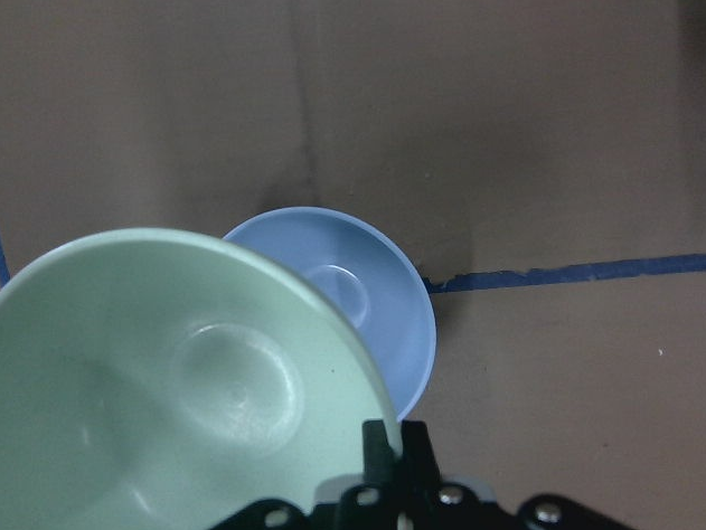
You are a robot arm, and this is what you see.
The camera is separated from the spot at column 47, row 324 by 16.4 cm.
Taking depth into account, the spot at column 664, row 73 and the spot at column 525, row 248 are 11.6 cm apart.
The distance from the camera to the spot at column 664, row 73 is 26.8 cm.
